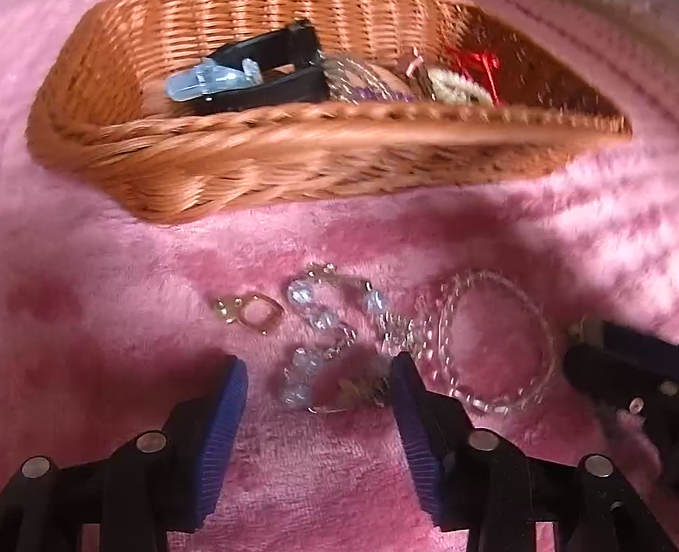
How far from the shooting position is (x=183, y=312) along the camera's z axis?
12.9 centimetres

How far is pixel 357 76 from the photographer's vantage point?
16.6 cm

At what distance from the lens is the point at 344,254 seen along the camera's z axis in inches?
6.10

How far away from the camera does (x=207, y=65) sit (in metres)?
0.140

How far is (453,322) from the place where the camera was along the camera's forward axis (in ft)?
0.472

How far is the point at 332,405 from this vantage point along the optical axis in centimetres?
11.8

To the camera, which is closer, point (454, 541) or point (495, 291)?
point (454, 541)

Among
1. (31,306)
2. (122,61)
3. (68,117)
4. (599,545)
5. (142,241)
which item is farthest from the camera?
(122,61)

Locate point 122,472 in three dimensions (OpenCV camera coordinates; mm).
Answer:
(-41, 38, 62)

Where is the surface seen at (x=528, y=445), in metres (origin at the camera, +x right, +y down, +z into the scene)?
(0.065, 0.058, 0.118)

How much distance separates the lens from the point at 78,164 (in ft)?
0.285

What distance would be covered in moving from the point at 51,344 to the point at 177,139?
83 millimetres

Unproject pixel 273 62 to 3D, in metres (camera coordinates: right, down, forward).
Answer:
(-0.031, -0.103, 0.173)

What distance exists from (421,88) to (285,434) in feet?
0.663

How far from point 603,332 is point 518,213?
0.076 metres

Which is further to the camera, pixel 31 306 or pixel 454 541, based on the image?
pixel 31 306

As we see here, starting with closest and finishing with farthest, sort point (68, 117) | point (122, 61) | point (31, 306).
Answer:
point (68, 117) < point (31, 306) < point (122, 61)

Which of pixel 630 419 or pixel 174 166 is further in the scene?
pixel 630 419

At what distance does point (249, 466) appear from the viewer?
101mm

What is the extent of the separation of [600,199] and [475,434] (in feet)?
0.707

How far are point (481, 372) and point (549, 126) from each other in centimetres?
10.2

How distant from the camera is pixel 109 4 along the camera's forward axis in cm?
16.6

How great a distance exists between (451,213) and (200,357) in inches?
5.00
